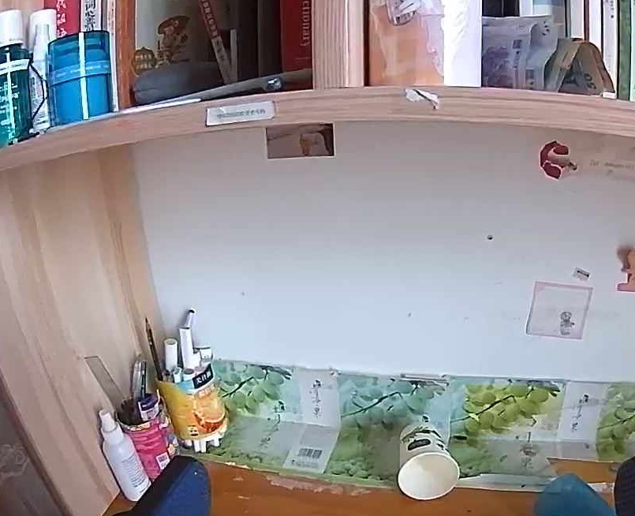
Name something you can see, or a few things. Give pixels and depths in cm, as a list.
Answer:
- blue cup (577, 506): 40.1 cm
- white cup (425, 461): 51.5 cm

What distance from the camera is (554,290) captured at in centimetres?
52.0

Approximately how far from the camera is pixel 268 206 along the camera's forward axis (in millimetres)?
598

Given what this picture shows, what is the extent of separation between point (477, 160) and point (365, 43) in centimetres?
28.6

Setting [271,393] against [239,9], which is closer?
[239,9]

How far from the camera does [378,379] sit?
63.0 cm

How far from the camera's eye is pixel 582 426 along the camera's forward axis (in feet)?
1.837

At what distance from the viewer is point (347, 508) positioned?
52.7 centimetres

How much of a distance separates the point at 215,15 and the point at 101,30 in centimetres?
11.3

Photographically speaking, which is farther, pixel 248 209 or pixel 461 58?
pixel 248 209

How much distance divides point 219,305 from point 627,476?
0.621 meters

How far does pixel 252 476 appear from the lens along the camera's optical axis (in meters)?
0.600

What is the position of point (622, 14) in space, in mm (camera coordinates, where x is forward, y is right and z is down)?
(279, 215, -195)

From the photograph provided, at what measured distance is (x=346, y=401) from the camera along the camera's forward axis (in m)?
0.658

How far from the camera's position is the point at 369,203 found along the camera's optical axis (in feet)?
1.833

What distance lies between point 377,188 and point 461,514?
396 mm

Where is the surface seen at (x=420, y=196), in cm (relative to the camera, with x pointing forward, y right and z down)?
(53.7, 11.4, -7.0)

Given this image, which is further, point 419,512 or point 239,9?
point 419,512
